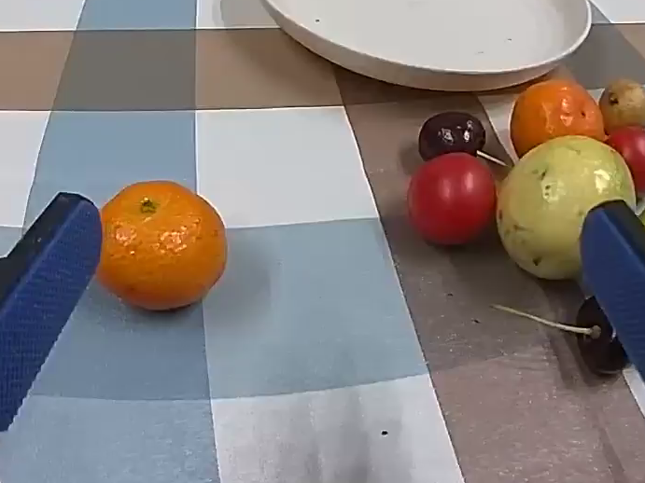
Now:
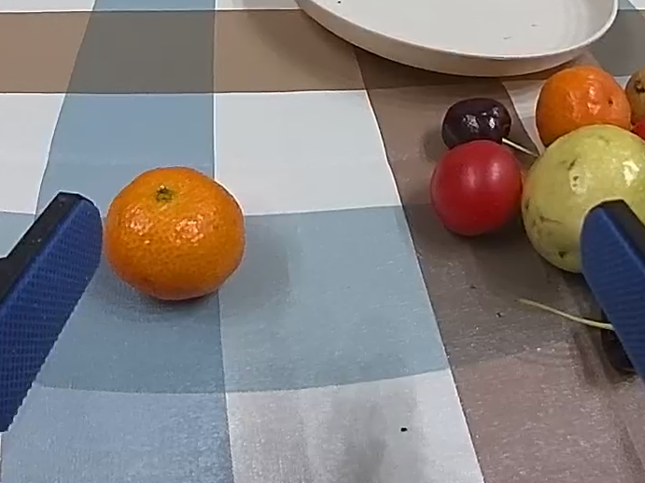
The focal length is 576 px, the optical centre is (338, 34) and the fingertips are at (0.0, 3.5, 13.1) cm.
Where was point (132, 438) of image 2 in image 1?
[118, 445]
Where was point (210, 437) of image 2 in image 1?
[195, 442]
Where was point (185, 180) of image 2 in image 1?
[167, 193]
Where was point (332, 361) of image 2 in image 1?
[314, 367]
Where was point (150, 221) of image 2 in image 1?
[134, 232]
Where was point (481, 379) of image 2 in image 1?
[459, 383]
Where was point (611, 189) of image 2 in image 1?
[585, 197]
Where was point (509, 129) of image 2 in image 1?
[483, 141]
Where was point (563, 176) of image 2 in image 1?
[535, 186]
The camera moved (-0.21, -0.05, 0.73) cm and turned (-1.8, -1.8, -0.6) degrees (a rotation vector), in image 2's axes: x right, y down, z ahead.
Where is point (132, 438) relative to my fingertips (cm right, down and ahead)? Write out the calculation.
In image 1: (118, 445)
Lens distortion: too large to triangulate
Depth by eye ≈ 13.6 cm
Right of the camera ≈ -6.3 cm
Down from the camera ≈ 12.4 cm
From the fingertips = (right, down, depth) − fingertips = (-6.3, 12.4, 13.6) − (0.0, 3.5, 13.1) = (-6.3, 8.9, 0.5) cm
Would the fingertips close on that exact spot? no
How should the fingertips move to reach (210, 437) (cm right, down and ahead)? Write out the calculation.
In image 1: (195, 442)
Lens distortion: too large to triangulate
Depth by eye ≈ 14.2 cm
Right of the camera ≈ -3.9 cm
Down from the camera ≈ 12.4 cm
From the fingertips = (right, down, depth) − fingertips = (-3.9, 12.4, 14.2) − (0.0, 3.5, 13.1) = (-3.9, 8.9, 1.1) cm
Would the fingertips close on that exact spot? no
